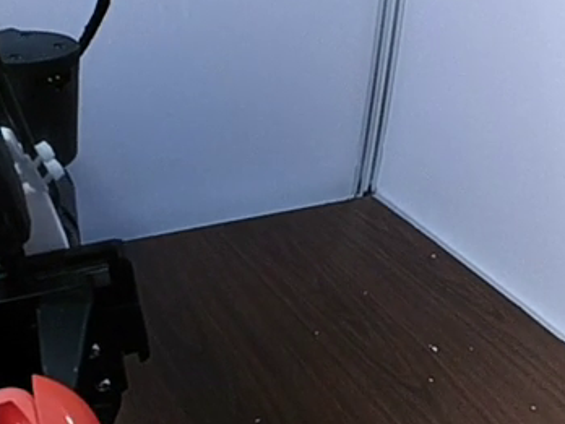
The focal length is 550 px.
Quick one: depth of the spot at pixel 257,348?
Its depth is about 23.6 in.

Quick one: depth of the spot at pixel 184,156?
Its depth is about 33.1 in.

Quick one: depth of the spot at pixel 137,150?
Its depth is about 31.3 in.

